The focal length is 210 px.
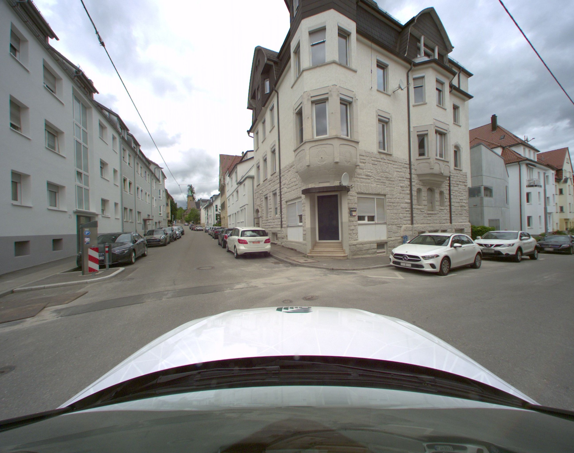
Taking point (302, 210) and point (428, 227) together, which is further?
point (428, 227)

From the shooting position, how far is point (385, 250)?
38.5 ft

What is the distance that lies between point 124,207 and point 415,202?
80.3ft

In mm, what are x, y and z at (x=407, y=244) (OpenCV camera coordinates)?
(4639, 743, 8529)

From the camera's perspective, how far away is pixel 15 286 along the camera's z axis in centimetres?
590

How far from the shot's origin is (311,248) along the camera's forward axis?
1062cm

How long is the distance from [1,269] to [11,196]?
262 centimetres

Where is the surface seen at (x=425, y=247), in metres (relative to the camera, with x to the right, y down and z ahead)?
(4.76, 0.78, 7.62)

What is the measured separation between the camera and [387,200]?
11.9 meters

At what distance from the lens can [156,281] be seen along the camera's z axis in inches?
249

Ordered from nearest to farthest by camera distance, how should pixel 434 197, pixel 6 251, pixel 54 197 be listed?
1. pixel 6 251
2. pixel 54 197
3. pixel 434 197

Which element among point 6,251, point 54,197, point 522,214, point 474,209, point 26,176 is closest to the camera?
point 6,251

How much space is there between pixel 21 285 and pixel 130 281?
2923 mm

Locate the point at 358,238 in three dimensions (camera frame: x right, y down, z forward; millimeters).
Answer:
(3430, 654, 10847)

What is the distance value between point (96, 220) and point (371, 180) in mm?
17616

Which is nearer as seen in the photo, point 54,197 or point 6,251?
point 6,251

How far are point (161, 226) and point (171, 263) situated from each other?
36086 mm

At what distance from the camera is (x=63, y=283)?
6.27 m

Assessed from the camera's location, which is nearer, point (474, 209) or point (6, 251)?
point (6, 251)

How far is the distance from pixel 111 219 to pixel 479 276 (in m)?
22.6

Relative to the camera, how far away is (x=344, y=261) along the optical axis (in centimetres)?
939

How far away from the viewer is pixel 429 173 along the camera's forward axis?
1300cm

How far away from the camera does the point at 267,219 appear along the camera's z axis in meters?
17.4
